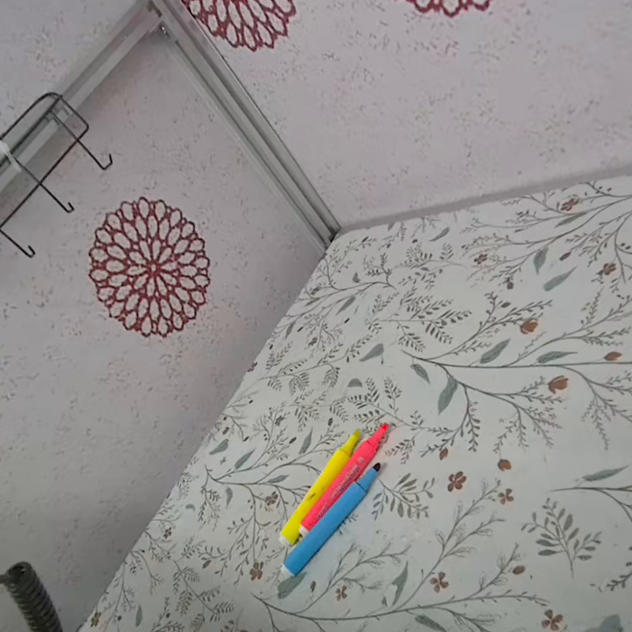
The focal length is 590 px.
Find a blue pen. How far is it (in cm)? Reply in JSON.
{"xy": [358, 491], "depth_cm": 51.4}
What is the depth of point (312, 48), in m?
0.69
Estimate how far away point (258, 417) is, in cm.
71.3
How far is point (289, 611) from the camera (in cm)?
49.7
